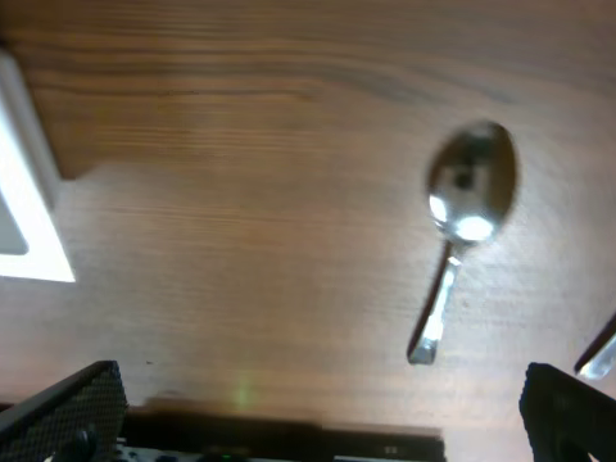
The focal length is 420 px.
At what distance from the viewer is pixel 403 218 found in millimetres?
236

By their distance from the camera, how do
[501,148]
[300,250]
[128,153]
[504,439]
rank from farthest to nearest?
[504,439], [300,250], [128,153], [501,148]

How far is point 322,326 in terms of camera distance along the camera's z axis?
301 mm

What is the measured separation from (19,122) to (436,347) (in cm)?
29.0

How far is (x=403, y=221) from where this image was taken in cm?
23.8

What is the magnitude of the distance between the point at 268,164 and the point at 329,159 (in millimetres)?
33

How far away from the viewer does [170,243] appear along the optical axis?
0.874 ft

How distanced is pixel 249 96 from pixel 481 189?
12.8cm

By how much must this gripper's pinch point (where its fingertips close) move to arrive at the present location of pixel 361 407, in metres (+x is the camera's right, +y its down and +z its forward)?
(0.044, 0.118, 0.264)

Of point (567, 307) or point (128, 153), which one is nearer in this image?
point (128, 153)

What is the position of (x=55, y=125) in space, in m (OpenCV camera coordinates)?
(-0.135, -0.057, 0.224)

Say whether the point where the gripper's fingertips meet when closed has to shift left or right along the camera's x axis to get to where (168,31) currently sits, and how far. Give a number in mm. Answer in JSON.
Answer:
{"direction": "left", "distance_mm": 66}

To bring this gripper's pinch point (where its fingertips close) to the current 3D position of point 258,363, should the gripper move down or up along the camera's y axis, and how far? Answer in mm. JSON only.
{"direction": "down", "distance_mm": 72}

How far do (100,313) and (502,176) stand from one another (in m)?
0.29

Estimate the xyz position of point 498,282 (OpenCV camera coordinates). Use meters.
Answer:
(0.120, 0.033, 0.258)

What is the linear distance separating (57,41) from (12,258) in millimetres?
109

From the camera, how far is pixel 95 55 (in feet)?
0.66

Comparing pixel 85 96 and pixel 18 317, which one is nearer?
pixel 85 96

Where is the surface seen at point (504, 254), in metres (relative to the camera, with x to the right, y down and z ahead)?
(0.117, 0.014, 0.245)

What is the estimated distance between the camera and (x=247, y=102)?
20.6 centimetres

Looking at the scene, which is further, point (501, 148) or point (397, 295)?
point (397, 295)

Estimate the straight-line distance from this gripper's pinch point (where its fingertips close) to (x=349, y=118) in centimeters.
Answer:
14.3

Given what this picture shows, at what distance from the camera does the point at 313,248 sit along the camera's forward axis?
257mm

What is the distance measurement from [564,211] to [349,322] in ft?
0.50

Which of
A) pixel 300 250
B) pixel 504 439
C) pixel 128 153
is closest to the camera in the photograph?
pixel 128 153

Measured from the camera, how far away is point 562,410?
3.05 inches

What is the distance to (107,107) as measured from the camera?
21.5 centimetres
